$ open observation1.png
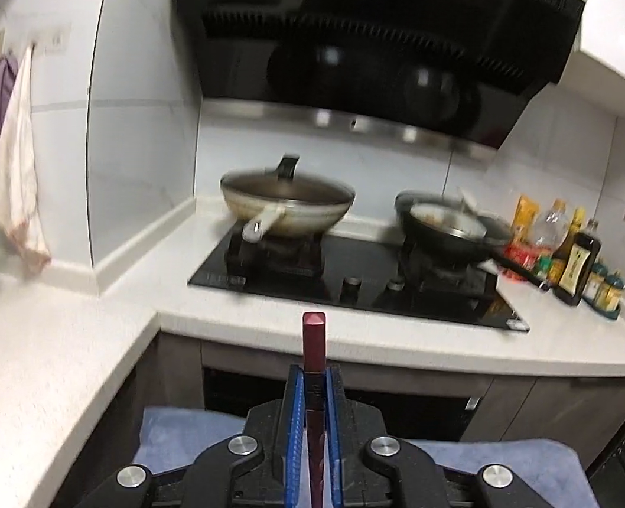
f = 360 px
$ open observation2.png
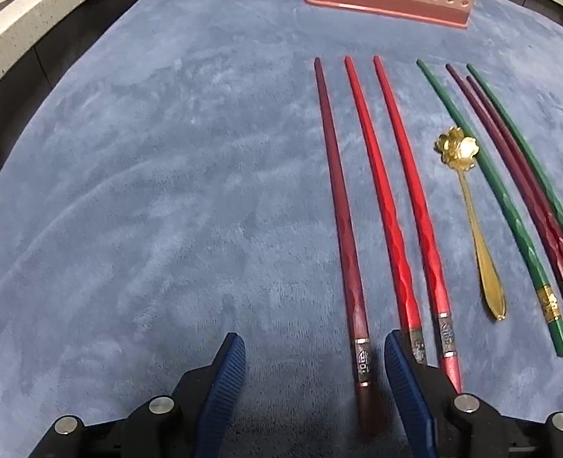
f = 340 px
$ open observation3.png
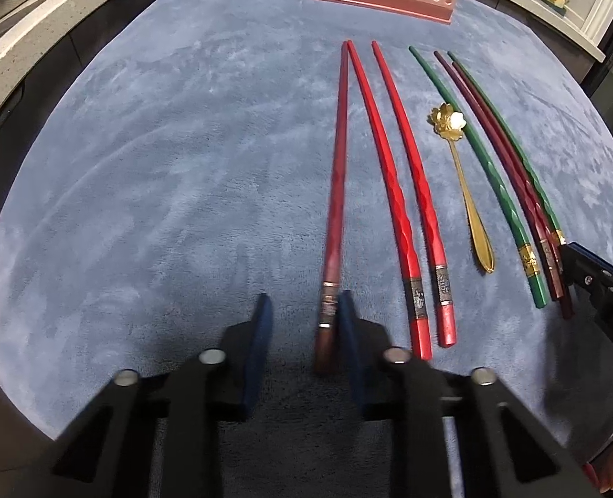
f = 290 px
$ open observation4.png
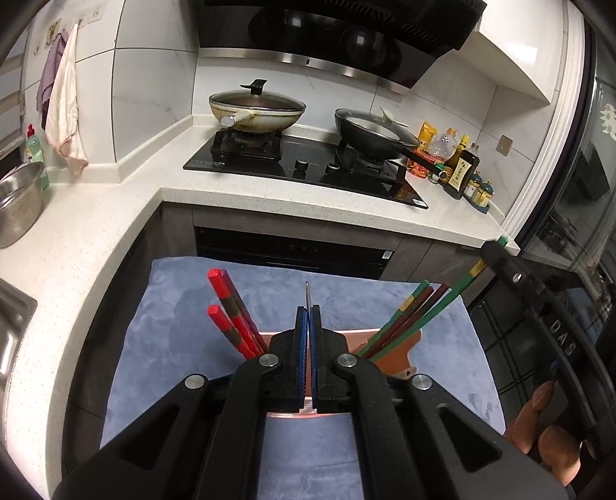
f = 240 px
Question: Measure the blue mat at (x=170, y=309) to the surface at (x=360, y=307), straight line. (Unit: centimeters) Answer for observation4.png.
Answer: 33.7

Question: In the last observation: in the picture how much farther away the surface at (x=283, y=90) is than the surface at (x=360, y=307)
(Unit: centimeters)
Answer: 41.8

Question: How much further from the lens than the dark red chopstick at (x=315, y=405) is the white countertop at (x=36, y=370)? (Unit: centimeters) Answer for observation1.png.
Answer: 28.5

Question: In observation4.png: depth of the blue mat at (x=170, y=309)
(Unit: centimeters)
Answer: 34.1

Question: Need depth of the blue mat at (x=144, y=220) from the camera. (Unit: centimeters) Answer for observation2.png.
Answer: 16.6

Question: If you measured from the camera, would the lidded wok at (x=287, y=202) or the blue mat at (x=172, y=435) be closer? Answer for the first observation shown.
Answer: blue mat

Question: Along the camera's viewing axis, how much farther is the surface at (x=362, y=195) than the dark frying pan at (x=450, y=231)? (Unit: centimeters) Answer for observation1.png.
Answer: 35.9

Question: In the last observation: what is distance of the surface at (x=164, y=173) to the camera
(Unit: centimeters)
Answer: 53.9

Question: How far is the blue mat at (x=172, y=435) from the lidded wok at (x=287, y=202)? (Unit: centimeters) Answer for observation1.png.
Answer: 50.0

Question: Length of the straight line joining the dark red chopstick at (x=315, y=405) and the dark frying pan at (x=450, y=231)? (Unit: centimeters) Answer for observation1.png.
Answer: 72.3

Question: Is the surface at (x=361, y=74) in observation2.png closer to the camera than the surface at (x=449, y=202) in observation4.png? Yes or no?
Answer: Yes.

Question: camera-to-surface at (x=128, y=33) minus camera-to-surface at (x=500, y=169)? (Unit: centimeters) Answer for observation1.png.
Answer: -52.9

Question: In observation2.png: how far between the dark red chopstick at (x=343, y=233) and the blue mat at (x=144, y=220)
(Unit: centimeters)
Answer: 10.0

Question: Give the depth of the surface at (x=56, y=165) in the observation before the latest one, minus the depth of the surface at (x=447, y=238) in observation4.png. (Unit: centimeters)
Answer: -53.0

